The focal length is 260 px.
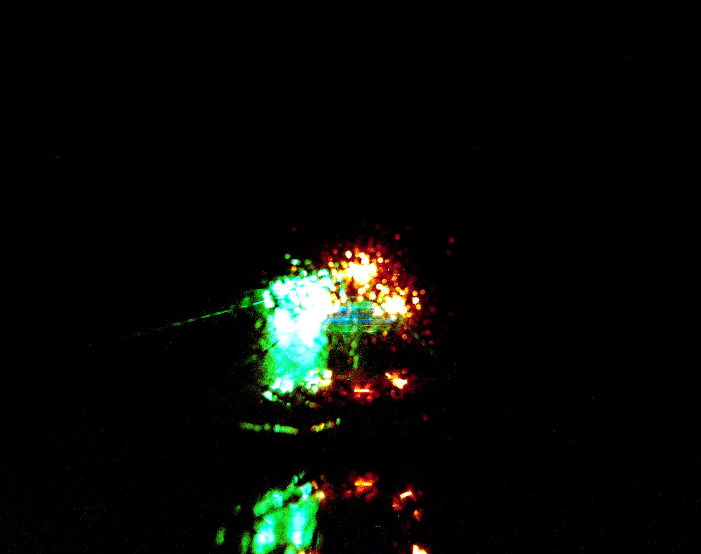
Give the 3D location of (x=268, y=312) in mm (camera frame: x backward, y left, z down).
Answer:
(-10978, 3614, 1537)

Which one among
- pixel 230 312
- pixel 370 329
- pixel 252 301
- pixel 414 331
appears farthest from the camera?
pixel 252 301

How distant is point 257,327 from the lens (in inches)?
318

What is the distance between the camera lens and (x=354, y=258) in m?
5.44

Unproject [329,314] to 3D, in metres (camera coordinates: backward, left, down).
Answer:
(-5.42, 0.54, 0.80)

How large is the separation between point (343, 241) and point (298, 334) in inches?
120

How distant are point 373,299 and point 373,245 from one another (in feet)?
3.64

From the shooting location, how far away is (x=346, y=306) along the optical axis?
5389 mm

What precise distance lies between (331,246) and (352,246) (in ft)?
1.39

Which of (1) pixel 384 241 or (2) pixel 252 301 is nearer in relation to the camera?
(1) pixel 384 241

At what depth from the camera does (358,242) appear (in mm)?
5479

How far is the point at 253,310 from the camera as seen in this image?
11684mm

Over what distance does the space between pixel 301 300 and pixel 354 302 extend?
10.3 m

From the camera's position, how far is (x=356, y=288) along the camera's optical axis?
5.44m

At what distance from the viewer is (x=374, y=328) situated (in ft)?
17.5

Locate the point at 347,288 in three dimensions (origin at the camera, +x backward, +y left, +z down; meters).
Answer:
(-5.40, 0.15, 0.26)

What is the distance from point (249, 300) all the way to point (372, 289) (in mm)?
11190

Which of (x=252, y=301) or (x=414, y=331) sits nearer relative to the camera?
(x=414, y=331)

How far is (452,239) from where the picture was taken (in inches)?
982

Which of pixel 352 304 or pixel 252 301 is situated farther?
pixel 252 301

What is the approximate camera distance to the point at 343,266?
5.44m

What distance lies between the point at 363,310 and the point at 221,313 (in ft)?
26.3

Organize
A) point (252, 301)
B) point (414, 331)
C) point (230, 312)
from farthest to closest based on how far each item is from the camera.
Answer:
point (252, 301)
point (230, 312)
point (414, 331)
